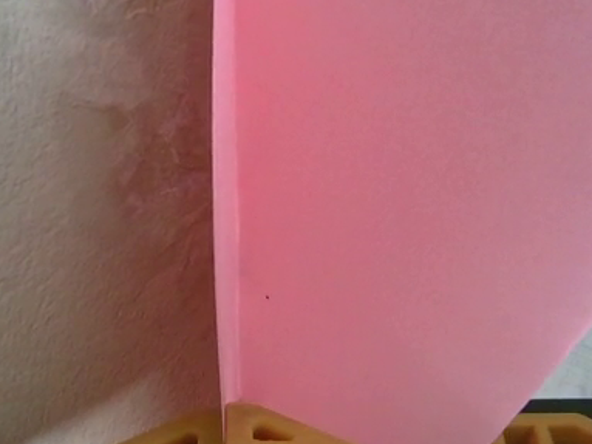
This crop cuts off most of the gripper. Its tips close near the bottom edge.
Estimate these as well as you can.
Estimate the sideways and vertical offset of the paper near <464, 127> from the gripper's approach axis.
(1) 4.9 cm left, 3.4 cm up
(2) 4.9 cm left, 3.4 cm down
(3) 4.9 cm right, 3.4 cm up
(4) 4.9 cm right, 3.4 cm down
3
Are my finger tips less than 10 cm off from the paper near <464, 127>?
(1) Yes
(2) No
1
